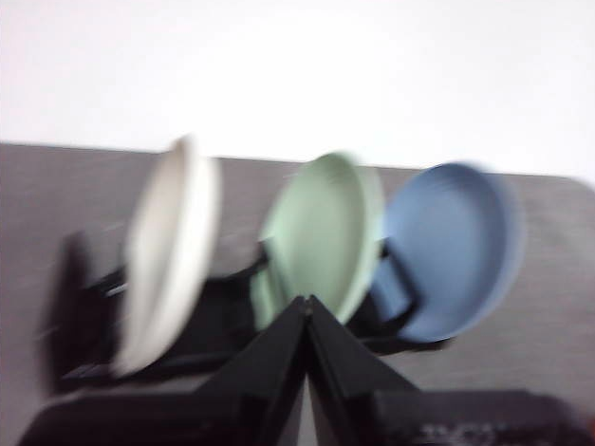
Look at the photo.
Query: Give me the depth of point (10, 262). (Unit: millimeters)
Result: 480 mm
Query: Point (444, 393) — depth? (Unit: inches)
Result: 2.3 in
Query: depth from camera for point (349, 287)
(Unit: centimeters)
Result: 35.1 cm
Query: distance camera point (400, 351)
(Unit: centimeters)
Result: 49.1 cm
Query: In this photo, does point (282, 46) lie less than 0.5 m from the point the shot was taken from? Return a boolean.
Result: false
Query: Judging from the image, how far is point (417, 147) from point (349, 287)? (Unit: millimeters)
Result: 603 mm
